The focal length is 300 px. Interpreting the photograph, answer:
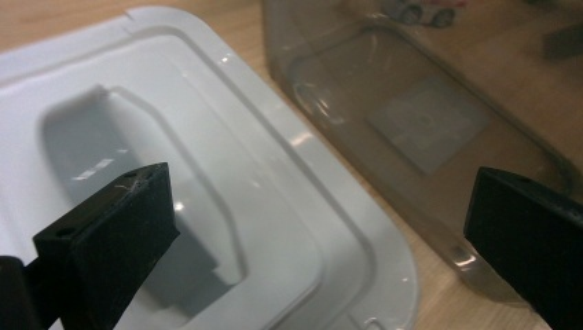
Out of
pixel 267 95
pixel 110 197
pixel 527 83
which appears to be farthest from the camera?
pixel 527 83

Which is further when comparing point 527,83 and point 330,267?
point 527,83

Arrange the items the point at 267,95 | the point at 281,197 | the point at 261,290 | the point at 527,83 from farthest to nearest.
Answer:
the point at 527,83 > the point at 267,95 > the point at 281,197 > the point at 261,290

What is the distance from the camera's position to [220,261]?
12.9 centimetres

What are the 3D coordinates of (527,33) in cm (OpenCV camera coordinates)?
(20.3, -11.4, 25.6)

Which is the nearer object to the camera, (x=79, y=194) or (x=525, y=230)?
(x=525, y=230)

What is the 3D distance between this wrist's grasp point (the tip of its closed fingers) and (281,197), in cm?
3.8

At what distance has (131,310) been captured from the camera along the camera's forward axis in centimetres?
11.6

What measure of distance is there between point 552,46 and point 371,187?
0.225 m

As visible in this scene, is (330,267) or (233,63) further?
(233,63)

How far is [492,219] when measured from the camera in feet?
0.248

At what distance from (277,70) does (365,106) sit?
0.062m

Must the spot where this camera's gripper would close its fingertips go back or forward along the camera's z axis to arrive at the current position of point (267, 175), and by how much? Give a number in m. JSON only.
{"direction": "forward", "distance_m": 0.040}

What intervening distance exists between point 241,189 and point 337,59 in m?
0.121

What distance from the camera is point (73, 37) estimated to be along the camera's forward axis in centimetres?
19.2

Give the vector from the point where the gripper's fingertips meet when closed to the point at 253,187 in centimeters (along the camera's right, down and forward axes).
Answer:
(-2.8, 0.4, 3.5)

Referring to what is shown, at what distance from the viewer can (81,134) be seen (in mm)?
157

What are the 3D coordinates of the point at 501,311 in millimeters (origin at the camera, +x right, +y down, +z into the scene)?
(98, 68, 139)

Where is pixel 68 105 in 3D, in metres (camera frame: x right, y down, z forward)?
(-0.126, -0.034, 0.166)

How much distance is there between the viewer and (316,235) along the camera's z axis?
141 mm

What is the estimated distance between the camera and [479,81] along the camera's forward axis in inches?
8.58

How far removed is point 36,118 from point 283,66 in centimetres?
14.5

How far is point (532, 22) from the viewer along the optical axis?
26.6cm

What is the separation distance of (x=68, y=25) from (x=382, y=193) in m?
0.230

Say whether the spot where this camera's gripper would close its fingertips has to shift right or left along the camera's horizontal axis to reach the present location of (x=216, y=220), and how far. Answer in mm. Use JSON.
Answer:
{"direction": "left", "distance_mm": 44}

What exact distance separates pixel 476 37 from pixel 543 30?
7.1 cm

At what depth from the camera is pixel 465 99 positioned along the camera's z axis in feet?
0.673
